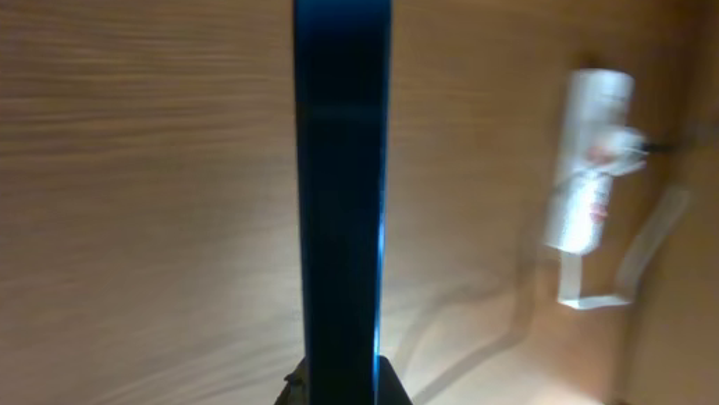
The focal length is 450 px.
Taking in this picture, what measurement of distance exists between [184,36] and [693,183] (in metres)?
0.85

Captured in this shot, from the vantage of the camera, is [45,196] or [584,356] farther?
[584,356]

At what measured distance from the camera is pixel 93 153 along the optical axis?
221 mm

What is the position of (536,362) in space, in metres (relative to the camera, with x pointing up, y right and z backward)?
(-0.212, 0.234, -0.590)

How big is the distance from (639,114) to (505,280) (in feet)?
1.07

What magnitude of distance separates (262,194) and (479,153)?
216 millimetres

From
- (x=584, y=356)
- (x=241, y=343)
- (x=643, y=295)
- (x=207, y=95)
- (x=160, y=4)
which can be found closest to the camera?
(x=160, y=4)

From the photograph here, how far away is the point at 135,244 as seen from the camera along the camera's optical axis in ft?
0.80

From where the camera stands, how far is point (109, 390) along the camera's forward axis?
0.25 meters

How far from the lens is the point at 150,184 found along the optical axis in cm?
24.2

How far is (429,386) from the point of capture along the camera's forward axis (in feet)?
1.47

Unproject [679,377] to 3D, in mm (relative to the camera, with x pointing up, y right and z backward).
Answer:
(-324, 591, -815)

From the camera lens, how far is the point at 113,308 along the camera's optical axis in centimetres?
24.2

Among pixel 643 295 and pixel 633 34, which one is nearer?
pixel 633 34

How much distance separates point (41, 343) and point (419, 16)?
1.022 ft

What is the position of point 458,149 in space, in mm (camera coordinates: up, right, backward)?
(45, 85, -393)

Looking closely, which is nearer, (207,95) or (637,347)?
(207,95)

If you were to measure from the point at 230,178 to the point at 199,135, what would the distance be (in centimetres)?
3.1

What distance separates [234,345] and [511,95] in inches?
12.75

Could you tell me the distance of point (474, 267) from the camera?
17.73 inches

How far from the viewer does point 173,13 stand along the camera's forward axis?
0.758 feet

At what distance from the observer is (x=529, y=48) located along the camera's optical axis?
42.6 cm

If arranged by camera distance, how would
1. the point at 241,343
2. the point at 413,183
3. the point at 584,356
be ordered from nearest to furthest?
the point at 241,343 → the point at 413,183 → the point at 584,356
